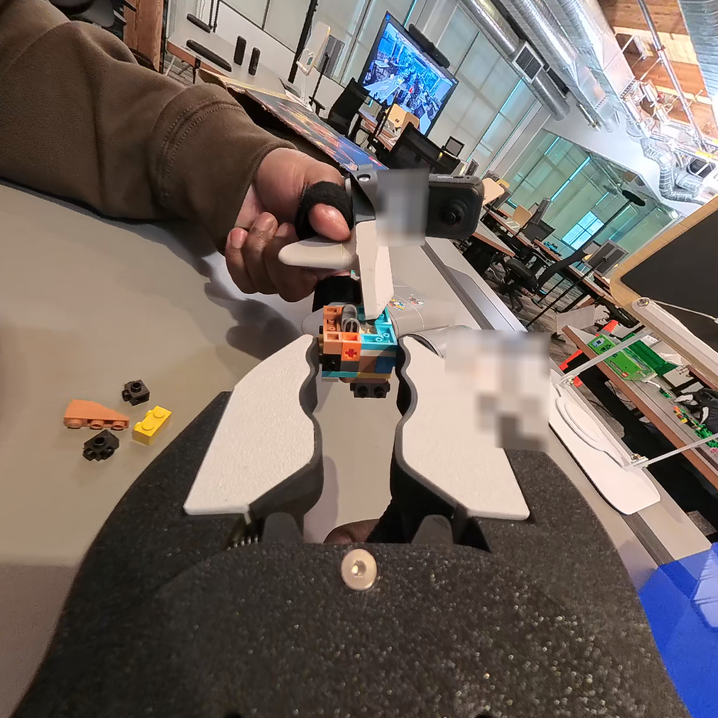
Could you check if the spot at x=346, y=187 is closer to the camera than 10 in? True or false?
True.

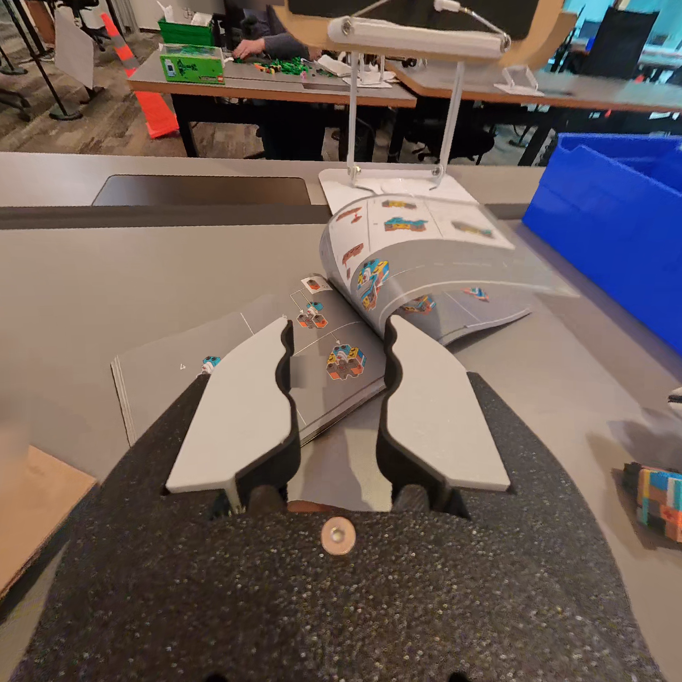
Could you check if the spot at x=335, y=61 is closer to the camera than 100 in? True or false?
True.

